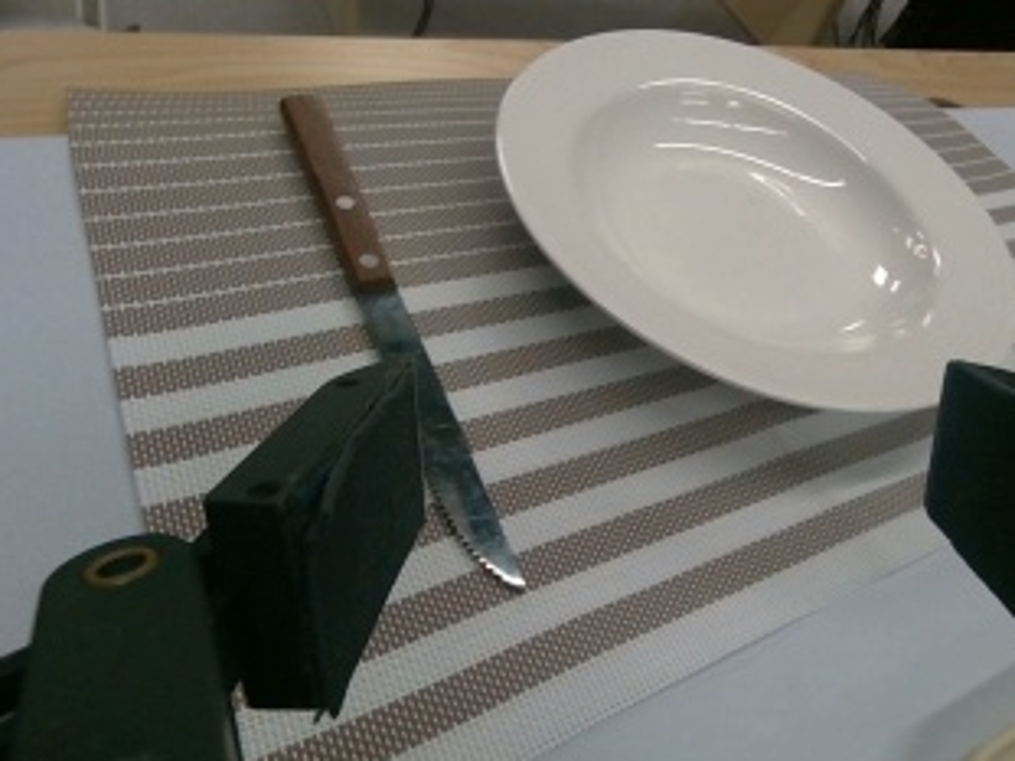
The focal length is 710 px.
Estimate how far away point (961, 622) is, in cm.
22.3
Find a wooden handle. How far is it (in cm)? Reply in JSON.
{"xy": [301, 106], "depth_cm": 26.6}
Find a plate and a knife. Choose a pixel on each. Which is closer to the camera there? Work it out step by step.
Plate: pixel (745, 210), depth ≈ 30.8 cm
Knife: pixel (448, 462), depth ≈ 20.5 cm
Depths: 20.5 < 30.8
Closer: knife
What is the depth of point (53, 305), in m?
0.20
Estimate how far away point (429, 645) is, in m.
0.18
